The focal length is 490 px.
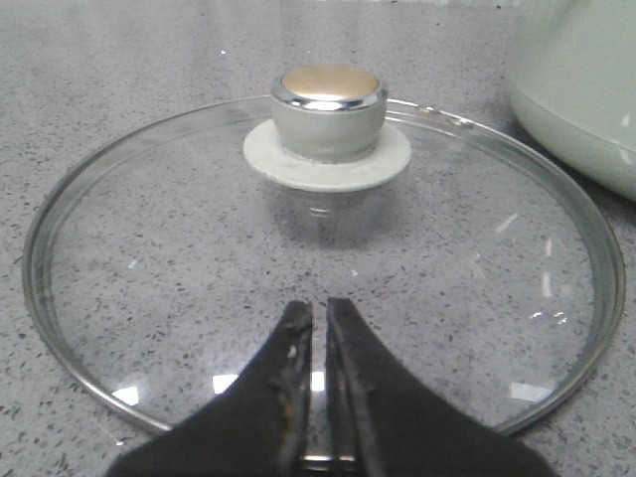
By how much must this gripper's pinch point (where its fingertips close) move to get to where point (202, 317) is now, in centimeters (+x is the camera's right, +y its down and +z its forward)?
(-4.1, 0.2, 5.9)

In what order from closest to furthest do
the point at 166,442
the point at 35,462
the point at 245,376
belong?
1. the point at 166,442
2. the point at 245,376
3. the point at 35,462

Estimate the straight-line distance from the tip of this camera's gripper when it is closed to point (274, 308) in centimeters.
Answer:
6.6

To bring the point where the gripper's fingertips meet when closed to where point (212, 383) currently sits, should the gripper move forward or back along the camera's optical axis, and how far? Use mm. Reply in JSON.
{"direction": "forward", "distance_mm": 37}

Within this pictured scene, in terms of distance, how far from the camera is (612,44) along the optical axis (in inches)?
7.85

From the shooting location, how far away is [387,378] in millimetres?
77

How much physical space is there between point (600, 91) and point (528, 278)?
0.085 metres

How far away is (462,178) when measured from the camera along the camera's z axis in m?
0.258

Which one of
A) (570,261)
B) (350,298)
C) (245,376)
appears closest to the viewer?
(245,376)

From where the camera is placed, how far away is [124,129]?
0.974 feet

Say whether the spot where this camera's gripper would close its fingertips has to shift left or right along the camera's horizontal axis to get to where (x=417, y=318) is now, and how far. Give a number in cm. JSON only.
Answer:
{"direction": "right", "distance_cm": 3.6}

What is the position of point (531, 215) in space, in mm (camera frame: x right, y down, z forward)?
(100, -2, 232)

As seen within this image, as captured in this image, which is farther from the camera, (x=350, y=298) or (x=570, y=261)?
(x=570, y=261)

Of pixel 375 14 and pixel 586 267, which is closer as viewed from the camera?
pixel 586 267

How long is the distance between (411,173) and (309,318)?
0.172 m

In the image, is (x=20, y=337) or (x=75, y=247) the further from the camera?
(x=75, y=247)

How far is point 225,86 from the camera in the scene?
35.8 centimetres

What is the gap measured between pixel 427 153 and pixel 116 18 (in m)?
0.386

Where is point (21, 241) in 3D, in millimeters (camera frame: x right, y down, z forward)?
(-125, 10, 208)

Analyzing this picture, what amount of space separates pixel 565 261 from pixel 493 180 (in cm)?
6.5

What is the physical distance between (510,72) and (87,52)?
33.5 cm

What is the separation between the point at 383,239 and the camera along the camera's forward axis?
215 mm

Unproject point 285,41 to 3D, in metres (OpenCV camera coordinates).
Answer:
(-0.030, -0.164, 0.455)

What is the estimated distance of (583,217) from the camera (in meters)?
0.226

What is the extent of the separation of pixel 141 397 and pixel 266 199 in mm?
113

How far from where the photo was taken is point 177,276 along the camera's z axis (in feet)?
0.631

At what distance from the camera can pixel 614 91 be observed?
0.202 meters
